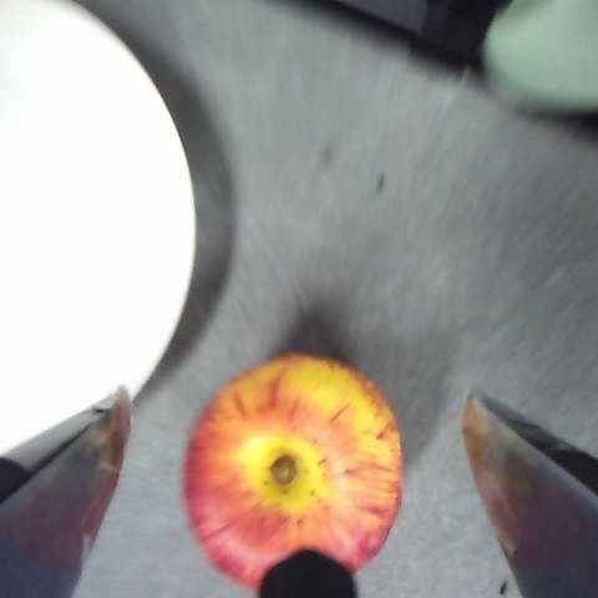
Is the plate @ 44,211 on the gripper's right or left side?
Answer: Left.
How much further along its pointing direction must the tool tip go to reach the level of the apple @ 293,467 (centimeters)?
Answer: 1.4 centimeters.
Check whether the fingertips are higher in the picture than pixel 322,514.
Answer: Yes.
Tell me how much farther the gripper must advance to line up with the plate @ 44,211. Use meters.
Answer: 0.108 meters.
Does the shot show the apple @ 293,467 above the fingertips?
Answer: No.
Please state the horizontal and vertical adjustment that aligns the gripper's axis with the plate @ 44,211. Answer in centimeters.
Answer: Left 10.2 centimeters, up 2.3 centimeters.
